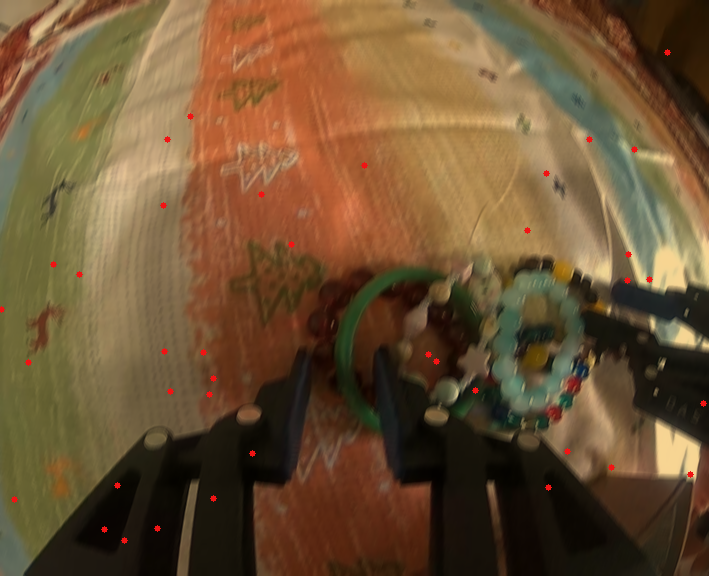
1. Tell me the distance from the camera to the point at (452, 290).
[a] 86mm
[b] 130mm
[b]
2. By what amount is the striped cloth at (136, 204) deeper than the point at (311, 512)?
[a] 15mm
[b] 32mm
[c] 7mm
[b]
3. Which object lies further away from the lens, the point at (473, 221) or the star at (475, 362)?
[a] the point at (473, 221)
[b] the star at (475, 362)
[a]
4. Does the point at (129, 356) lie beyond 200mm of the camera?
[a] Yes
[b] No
[b]
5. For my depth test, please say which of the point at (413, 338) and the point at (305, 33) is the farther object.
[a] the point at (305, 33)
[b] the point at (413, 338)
[a]
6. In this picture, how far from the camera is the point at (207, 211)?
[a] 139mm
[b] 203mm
[a]
